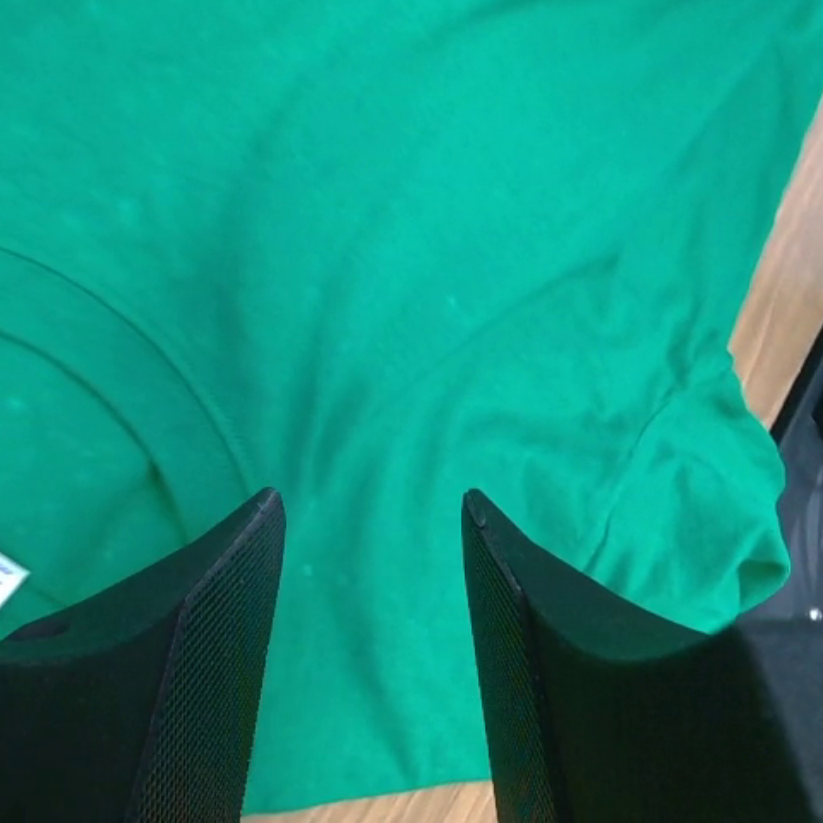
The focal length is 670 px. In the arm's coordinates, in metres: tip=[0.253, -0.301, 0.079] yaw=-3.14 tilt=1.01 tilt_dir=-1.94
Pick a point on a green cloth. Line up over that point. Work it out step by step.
Green cloth: at (371, 258)
Going straight down, the gripper lands at: (275, 488)
Error right in the picture ≈ 0.031 m
Error up in the picture ≈ 0.074 m
Picture right, in the arm's axes = (cos(yaw), sin(yaw)) = (cos(-3.14), sin(-3.14)) = (-1.000, -0.002)
Picture up, in the arm's axes = (-sin(yaw), cos(yaw)) = (0.002, -1.000)
Move = error right · picture right + error up · picture up = 0.031 · (-1.000, -0.002) + 0.074 · (0.002, -1.000) = (-0.031, -0.074) m
New position = tip + move = (0.253, -0.301) + (-0.031, -0.074) = (0.222, -0.375) m
Length of the move = √((-0.031)² + (-0.074)²) = 0.080 m
Already lined up (within 0.02 m)? 0.080 ≥ 0.02, so no
